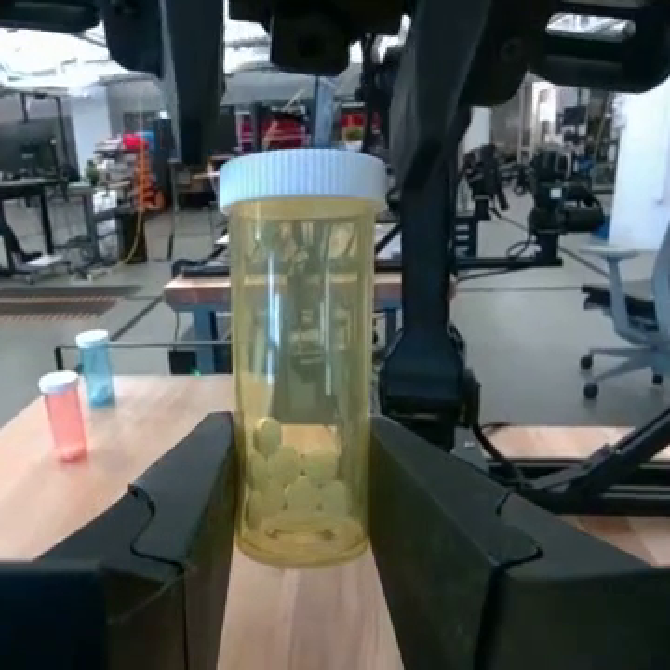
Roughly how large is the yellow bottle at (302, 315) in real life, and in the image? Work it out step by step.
Actual span ~ 6.3 cm
Edge pixels: (302, 149), (302, 564)
Span in pixels = 564 - 149 = 415 px
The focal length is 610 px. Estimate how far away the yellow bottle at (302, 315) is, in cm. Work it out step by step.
Distance from the camera = focal length * actual span / span in pixels = 610 * 6.3 / 415 = 9.3 cm
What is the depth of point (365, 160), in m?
0.092
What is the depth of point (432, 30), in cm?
11.6
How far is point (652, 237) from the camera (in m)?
3.886
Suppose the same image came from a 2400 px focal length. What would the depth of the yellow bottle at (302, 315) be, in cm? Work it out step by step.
Distance from the camera = focal length * actual span / span in pixels = 2400 * 6.3 / 415 = 36.4 cm
